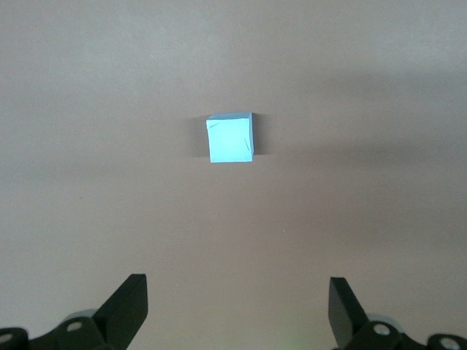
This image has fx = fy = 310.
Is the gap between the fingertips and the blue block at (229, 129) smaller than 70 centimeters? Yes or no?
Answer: Yes
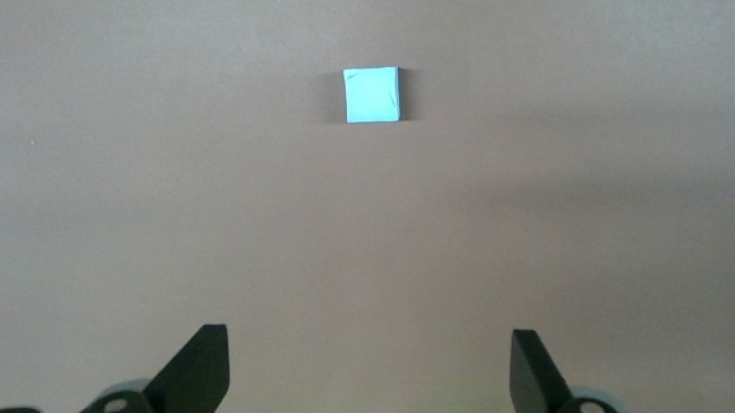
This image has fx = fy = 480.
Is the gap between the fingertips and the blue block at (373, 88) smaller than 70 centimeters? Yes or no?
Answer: Yes
